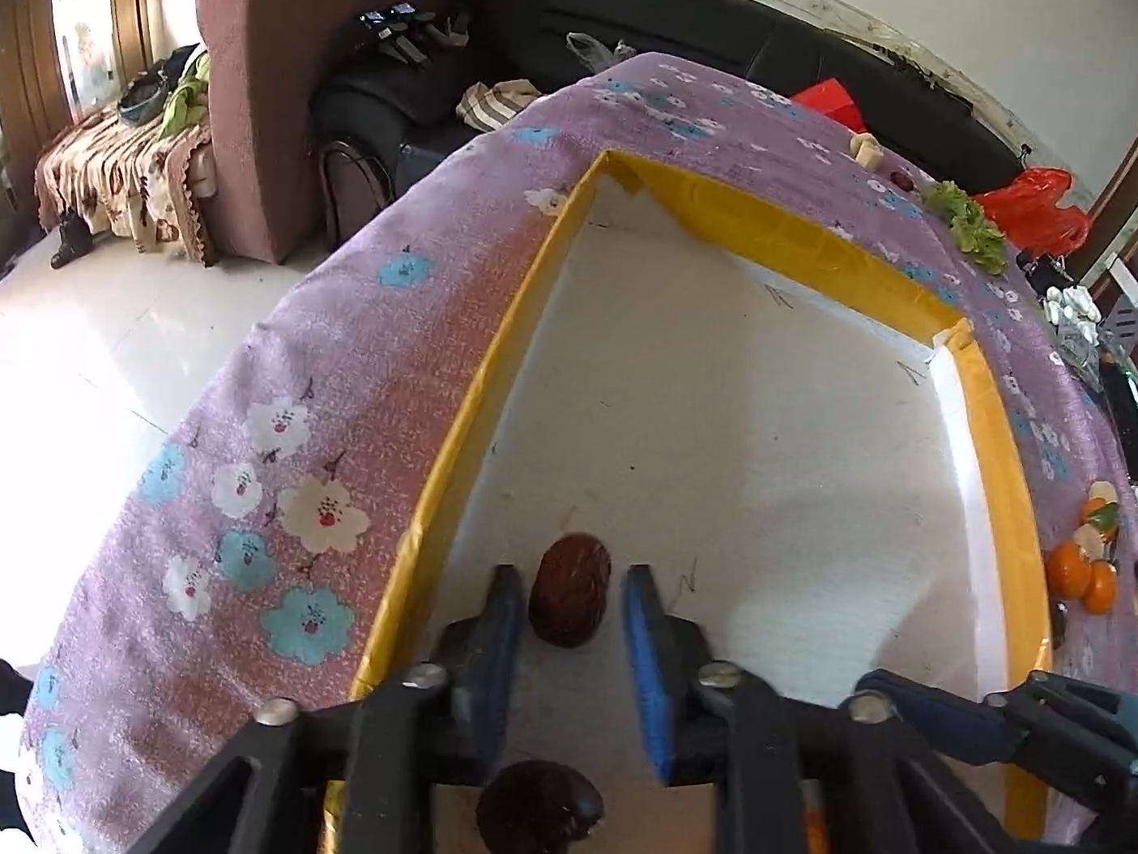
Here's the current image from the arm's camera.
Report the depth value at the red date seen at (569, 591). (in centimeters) 12.7 centimeters
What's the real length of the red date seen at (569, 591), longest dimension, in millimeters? 32 millimeters
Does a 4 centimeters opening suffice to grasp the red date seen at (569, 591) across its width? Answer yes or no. yes
